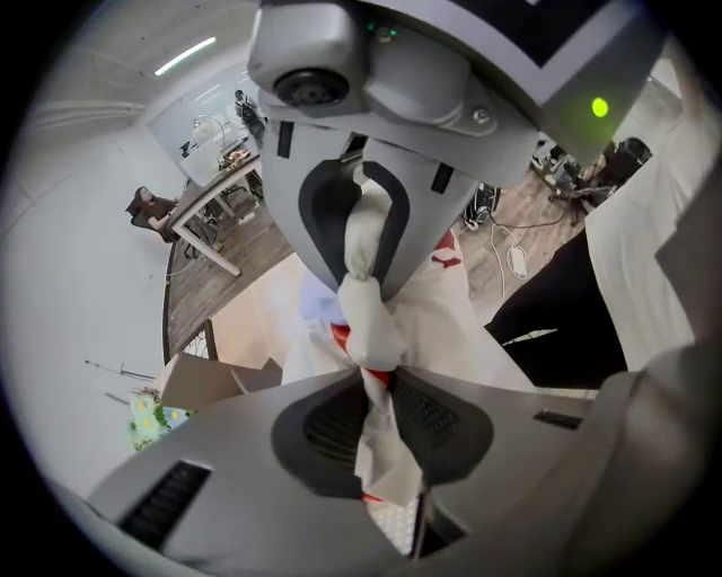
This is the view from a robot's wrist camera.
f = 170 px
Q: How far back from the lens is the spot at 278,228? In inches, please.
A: 59.1
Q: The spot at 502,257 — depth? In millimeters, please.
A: 1038
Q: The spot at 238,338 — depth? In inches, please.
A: 10.5
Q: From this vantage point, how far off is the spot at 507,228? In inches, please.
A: 44.5
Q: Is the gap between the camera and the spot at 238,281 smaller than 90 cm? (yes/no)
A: No.
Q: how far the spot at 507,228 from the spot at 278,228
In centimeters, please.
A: 204.3
